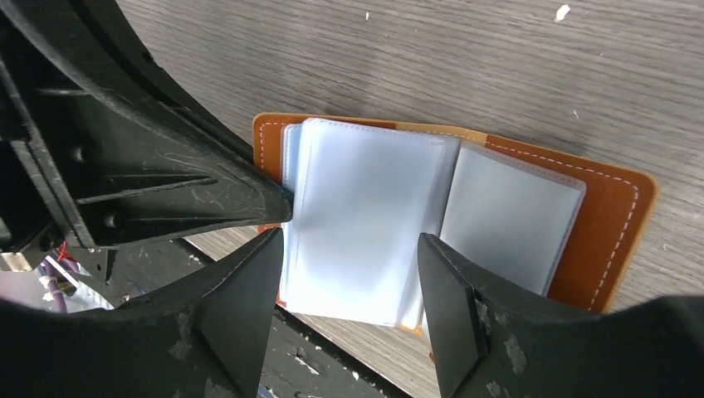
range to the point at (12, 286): 43.0 centimetres
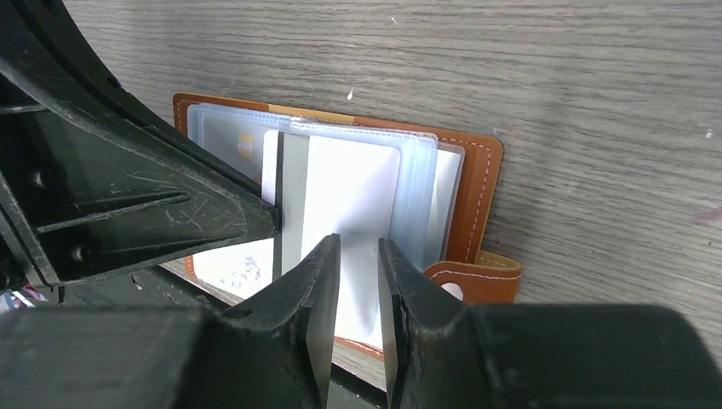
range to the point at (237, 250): 18.1 centimetres
